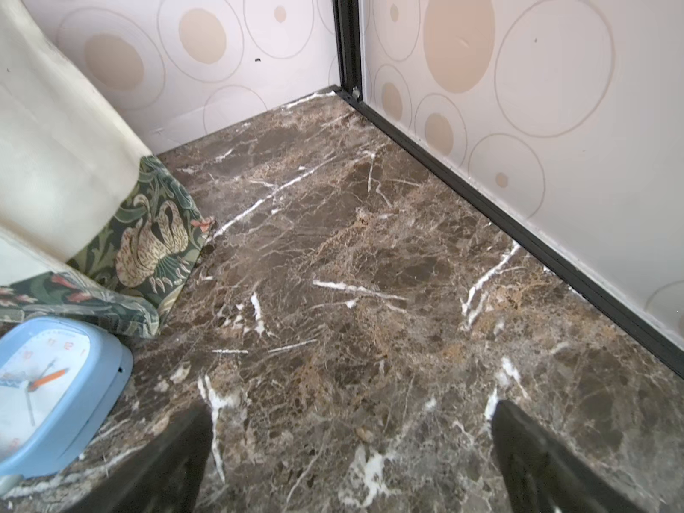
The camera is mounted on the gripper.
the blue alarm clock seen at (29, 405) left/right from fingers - left by 22 centimeters
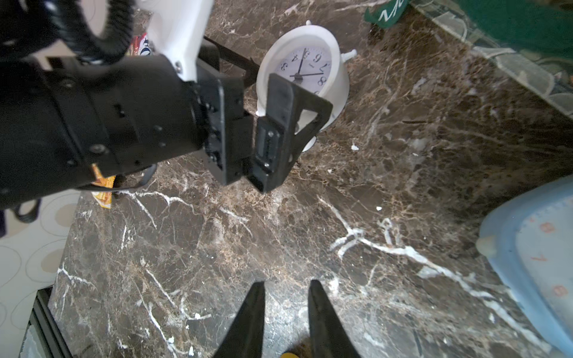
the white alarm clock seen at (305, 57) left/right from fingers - right by 2 centimeters
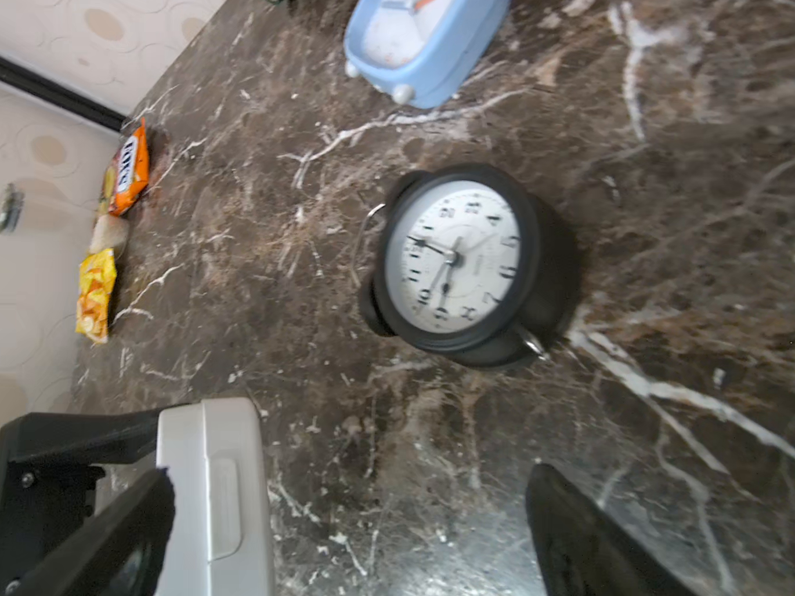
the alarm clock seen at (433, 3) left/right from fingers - right by 5 centimeters
